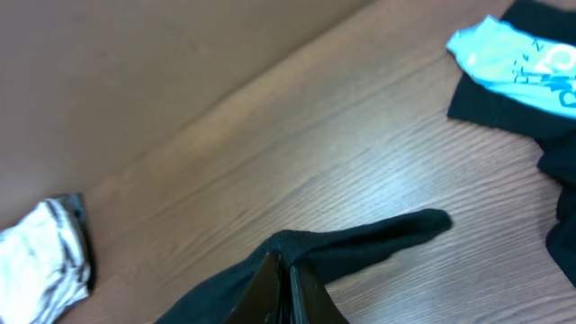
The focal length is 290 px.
Q1. What's the range from the camera to the spot at pixel x=427, y=274 in centimeters?
A1. 42.6 centimetres

Q2. Along the viewing direction, how far away is the spot at pixel x=127, y=119 in centimeters?
A2. 60.1 centimetres

Q3. Is the distance from the camera to the spot at pixel x=202, y=47 greater than the distance to the spot at pixel x=204, y=229?
A3. no

Q4. Between the spot at pixel x=436, y=56 and the spot at pixel x=184, y=290, which is nearer the lens?
A4. the spot at pixel x=436, y=56

Q5. Quick check: how far is the spot at pixel x=127, y=119 from the spot at pixel x=427, y=274 in centimeters?
A5. 61.9 centimetres

Q6. Quick one: depth of the spot at pixel x=295, y=25 in centimeters?
A6. 55.4 centimetres

Q7. How far apart, point to point, are the spot at pixel x=204, y=229 and the spot at pixel x=202, y=47 in centimeters?
A7. 35.8 centimetres

Q8. Straight-line distance, the spot at pixel x=184, y=290 to the spot at pixel x=295, y=25 in centimeters?
A8. 57.3 centimetres

